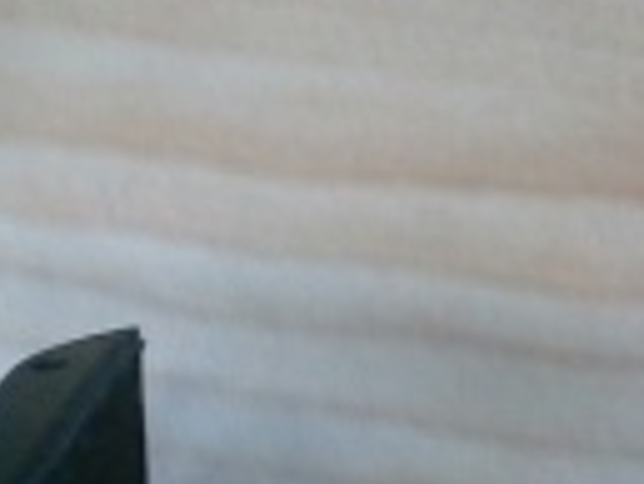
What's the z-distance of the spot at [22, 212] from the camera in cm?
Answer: Around 13.6 centimeters.
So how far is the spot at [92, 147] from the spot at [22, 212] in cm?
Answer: Around 1.2 centimeters.
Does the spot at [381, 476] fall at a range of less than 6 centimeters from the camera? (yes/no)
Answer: No.
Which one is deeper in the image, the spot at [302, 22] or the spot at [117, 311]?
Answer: The spot at [302, 22].
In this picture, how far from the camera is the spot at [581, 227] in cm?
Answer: Around 12.9 centimeters.
